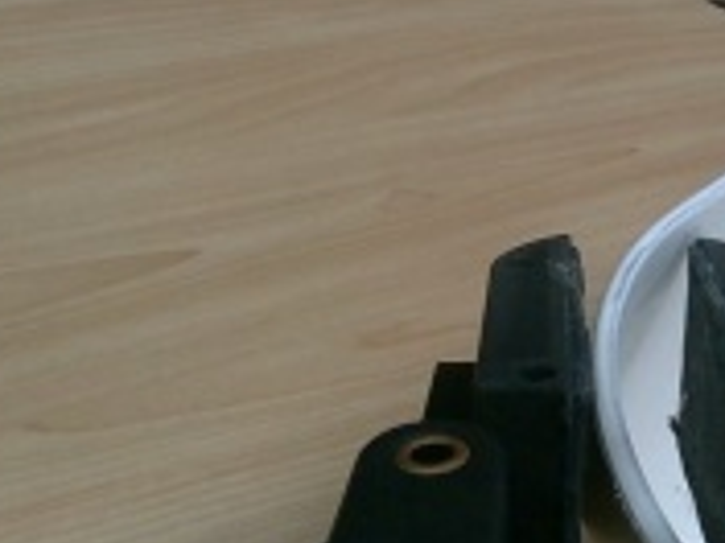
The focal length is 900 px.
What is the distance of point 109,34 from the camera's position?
0.388 m

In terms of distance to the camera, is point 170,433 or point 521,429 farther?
point 170,433

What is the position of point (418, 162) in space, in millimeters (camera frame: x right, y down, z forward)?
(22, -41, 340)

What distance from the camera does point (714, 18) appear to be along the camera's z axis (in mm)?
439

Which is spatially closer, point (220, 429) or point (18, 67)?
point (220, 429)

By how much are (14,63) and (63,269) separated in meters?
0.115

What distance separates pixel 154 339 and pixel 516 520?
0.210 m

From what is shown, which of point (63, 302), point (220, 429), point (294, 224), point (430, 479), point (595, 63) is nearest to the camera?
point (430, 479)

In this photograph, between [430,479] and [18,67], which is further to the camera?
[18,67]

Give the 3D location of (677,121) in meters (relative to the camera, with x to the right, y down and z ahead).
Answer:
(0.136, -0.065, 0.370)

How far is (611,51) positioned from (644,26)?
34 millimetres

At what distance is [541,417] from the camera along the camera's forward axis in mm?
76

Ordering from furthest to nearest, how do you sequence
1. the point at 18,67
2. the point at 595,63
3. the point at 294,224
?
the point at 595,63
the point at 18,67
the point at 294,224

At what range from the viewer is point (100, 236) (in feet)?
1.001

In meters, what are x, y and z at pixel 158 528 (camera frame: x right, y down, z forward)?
(-0.048, 0.063, 0.233)

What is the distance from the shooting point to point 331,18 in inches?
16.13

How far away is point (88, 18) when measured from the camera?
39.7 cm

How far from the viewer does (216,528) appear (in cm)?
23.2

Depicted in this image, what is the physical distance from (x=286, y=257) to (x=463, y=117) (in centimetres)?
10.6

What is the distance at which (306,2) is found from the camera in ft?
1.377

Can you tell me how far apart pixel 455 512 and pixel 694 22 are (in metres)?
0.429

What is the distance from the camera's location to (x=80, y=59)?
1.230 feet

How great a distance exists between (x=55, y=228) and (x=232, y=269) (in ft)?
0.188
